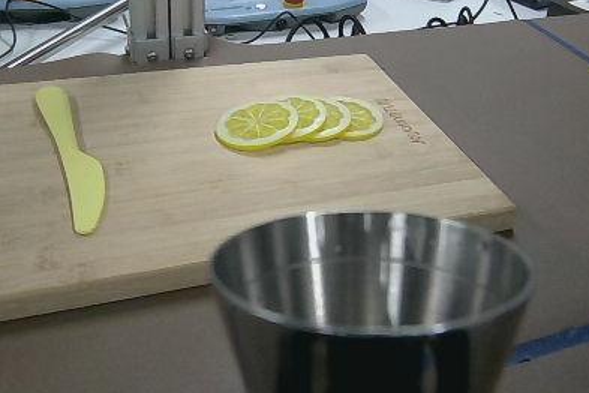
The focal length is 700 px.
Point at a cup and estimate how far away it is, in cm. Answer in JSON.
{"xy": [378, 356], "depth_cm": 15.8}
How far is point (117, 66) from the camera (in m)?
0.594
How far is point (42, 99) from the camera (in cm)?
50.0
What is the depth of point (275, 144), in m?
0.473
